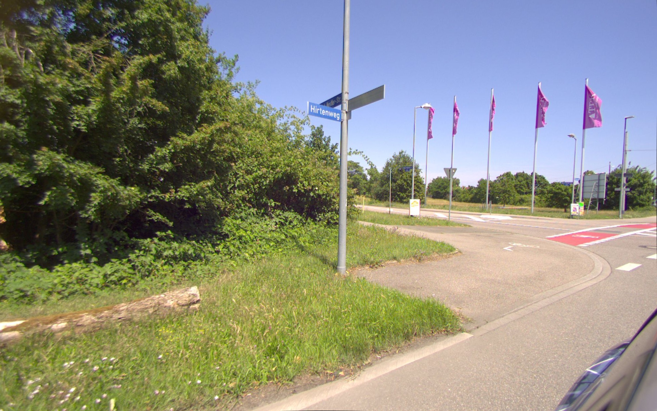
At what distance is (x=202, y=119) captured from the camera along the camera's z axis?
8.55 meters

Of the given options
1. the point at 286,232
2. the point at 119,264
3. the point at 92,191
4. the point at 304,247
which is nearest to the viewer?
the point at 92,191

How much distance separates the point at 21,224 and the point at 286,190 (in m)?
6.77

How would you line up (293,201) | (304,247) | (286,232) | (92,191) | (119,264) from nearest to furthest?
(92,191)
(119,264)
(304,247)
(286,232)
(293,201)

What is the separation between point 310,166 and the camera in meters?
12.9

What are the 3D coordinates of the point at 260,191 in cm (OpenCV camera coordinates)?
(-211, -30, 1123)

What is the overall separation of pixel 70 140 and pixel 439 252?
806cm

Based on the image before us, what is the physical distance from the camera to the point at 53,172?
570cm

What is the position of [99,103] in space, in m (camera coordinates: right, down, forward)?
(-3.91, -1.64, 5.90)

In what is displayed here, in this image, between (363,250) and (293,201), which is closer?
(363,250)

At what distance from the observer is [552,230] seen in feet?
53.6

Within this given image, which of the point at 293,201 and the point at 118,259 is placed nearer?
the point at 118,259

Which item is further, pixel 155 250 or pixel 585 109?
pixel 585 109

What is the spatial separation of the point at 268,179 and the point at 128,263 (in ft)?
17.9

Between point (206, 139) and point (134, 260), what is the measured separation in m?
2.64

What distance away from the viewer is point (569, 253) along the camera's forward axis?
933 cm

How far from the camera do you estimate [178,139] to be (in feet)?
22.5

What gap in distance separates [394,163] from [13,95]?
247ft

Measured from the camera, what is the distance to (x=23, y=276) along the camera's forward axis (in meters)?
5.50

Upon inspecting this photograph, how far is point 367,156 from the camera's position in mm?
13187

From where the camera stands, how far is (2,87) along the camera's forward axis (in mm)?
5512

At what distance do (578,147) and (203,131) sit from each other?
1253 inches

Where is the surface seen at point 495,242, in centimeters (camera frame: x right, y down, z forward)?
(553, 127, 1095)
